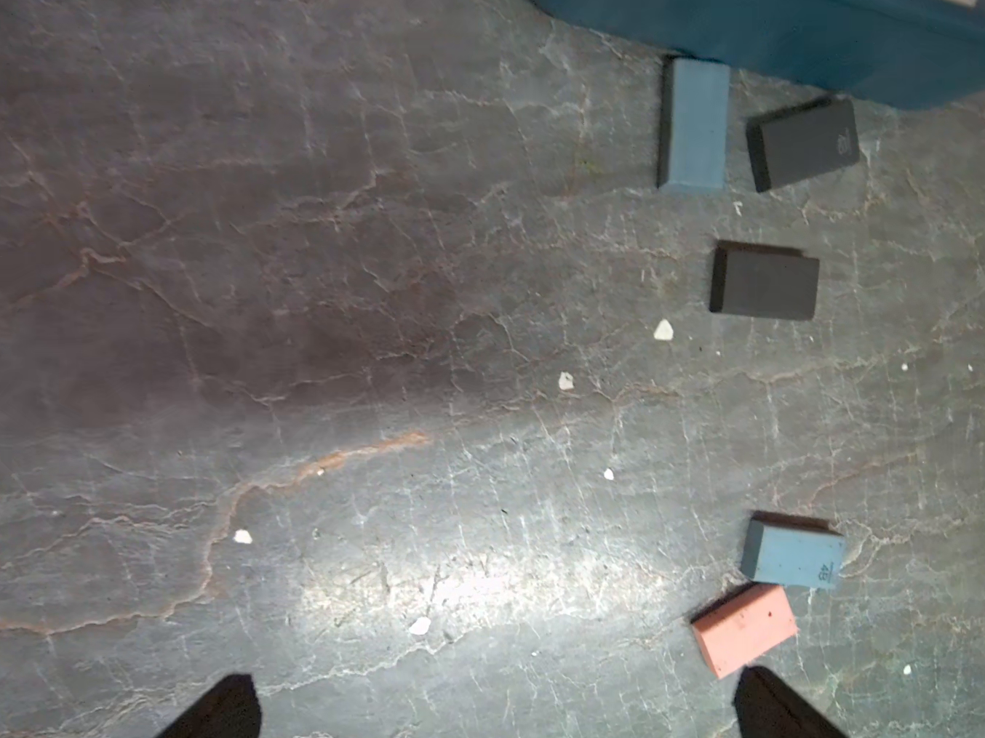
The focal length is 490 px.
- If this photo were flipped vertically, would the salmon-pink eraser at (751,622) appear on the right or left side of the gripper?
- right
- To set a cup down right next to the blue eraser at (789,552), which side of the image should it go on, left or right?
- right
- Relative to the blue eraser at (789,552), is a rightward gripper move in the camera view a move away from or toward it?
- toward
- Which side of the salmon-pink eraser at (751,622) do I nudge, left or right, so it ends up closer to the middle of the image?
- right
